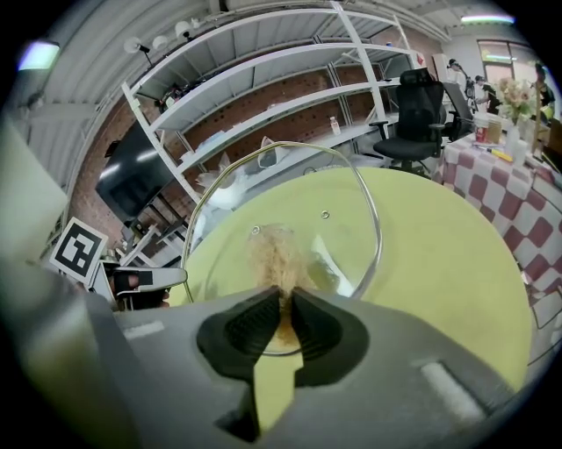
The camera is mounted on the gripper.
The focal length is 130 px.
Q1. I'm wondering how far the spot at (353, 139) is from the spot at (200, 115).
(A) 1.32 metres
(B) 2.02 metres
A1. B

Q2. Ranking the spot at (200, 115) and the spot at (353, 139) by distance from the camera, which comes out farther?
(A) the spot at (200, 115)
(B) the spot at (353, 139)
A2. B

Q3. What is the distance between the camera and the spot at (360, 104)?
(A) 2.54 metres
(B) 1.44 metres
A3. B

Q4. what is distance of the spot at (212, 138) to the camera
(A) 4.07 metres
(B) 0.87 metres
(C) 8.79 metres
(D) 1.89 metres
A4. B

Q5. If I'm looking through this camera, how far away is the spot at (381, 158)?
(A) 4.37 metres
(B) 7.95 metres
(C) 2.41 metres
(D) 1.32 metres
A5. D

